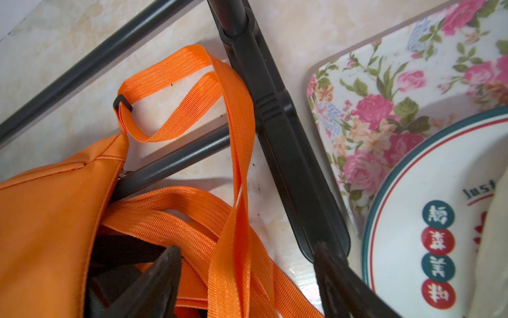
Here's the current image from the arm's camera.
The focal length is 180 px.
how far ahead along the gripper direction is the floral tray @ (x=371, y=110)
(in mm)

91 millimeters.

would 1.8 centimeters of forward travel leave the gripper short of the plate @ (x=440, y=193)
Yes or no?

Yes.

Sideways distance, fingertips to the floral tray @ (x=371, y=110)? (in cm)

Right by 10 centimeters.

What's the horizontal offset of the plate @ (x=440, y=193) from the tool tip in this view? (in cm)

Right by 13 centimeters.

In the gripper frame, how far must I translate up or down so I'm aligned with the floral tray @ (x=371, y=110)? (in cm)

Up by 5 centimeters.

